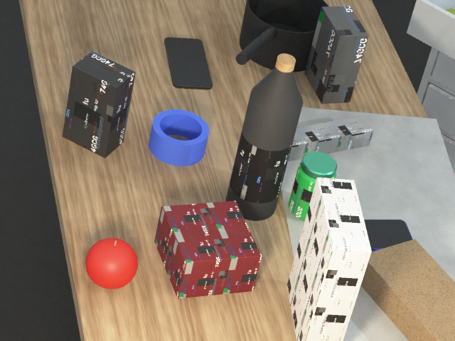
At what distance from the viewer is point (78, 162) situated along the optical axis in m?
2.72

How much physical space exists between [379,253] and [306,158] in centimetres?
20.8

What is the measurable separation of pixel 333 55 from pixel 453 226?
1.327ft

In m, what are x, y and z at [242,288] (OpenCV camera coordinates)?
(0.024, 0.191, 2.528)

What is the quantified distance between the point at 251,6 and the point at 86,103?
0.54m

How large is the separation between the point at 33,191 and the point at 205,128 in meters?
0.90

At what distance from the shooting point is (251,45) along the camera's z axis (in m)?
2.88

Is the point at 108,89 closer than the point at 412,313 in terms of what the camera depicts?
No

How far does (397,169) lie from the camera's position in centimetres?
286.3

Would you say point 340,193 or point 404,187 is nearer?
point 340,193

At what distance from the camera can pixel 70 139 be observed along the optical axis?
2.75 metres

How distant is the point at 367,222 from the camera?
2715mm

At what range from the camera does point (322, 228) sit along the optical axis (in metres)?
2.36

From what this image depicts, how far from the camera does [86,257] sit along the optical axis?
246.7cm

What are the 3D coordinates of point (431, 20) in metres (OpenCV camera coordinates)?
(0.447, -0.329, 3.417)

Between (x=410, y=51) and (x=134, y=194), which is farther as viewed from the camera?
(x=410, y=51)

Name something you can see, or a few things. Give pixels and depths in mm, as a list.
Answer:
- phone [188,63]: 2992 mm
- box [328,262]: 2312 mm

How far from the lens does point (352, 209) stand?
93.42 inches
